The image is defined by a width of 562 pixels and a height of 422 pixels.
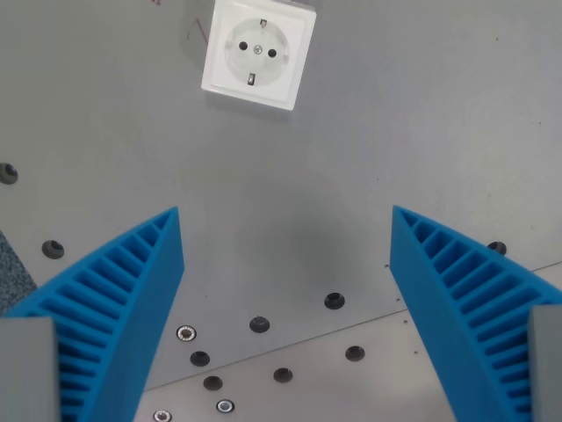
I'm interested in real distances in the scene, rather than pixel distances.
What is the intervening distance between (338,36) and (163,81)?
12.8 cm

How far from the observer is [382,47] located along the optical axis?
0.377 metres

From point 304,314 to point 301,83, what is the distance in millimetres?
203

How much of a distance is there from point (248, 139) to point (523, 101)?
206mm

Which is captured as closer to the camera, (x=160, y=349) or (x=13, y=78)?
(x=13, y=78)

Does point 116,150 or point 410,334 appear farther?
point 410,334

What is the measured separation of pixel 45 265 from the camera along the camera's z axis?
1.462 feet

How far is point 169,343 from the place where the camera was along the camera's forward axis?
1.579ft

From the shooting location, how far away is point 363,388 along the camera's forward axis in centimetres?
50.9

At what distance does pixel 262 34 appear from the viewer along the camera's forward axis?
1.104 ft

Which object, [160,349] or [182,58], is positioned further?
[160,349]

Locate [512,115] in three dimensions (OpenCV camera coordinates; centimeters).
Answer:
(17.1, -7.5, 40.1)

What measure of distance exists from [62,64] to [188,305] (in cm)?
21.7

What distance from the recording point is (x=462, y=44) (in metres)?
0.378

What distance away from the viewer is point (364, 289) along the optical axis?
462mm

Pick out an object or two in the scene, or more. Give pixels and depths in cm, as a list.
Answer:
- grey bench (421, 114): 39.8 cm

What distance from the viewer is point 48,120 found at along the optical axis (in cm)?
39.3

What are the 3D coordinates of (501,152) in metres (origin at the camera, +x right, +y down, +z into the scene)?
(0.168, -0.049, 0.413)
